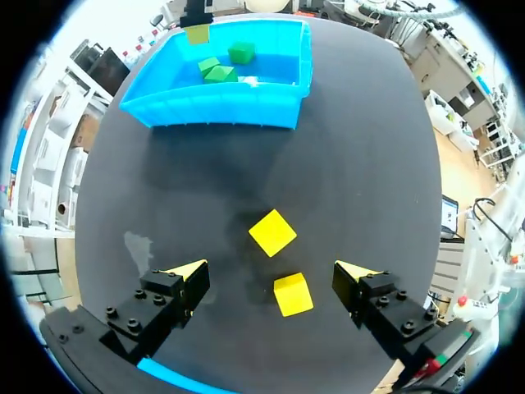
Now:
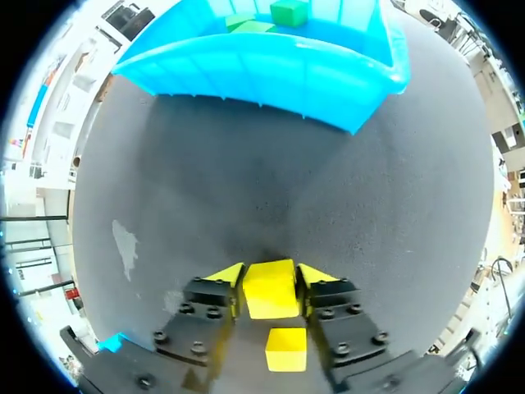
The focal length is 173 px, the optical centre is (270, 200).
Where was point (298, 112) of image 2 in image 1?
[258, 124]
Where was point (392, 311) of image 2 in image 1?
[367, 248]
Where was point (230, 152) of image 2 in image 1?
[218, 157]
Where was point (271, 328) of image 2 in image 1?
[274, 282]
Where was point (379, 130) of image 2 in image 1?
[313, 123]
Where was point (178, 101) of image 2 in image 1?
[171, 129]
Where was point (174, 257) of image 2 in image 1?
[186, 243]
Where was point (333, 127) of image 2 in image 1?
[281, 129]
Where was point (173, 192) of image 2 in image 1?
[180, 193]
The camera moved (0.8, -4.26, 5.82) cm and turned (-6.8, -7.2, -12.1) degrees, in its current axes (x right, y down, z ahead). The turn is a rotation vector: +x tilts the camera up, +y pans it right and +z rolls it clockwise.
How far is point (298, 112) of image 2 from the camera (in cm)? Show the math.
In image 1: (258, 124)
Lens distortion: too large to triangulate
Estimated depth ≈ 11.4 cm
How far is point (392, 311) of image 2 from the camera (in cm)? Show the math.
In image 1: (367, 248)
Lens distortion: too large to triangulate
Estimated depth ≈ 10.3 cm
